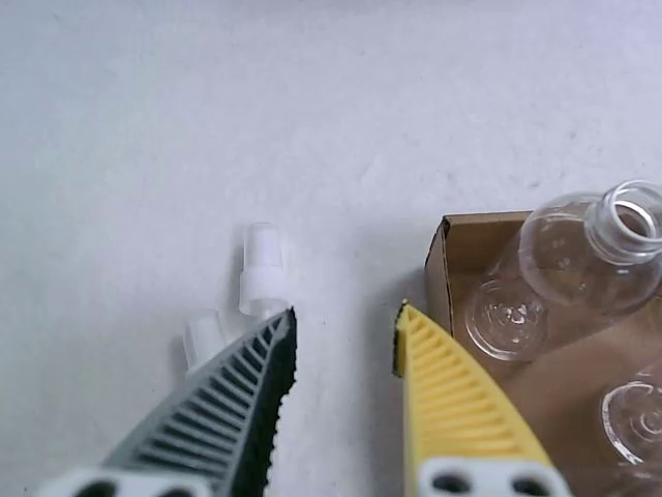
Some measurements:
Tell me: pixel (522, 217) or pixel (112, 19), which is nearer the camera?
pixel (522, 217)
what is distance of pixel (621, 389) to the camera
198 mm
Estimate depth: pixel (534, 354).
199 mm
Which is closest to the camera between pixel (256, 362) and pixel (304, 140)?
pixel (256, 362)
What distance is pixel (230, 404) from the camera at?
96 mm
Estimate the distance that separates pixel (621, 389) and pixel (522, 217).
86 mm
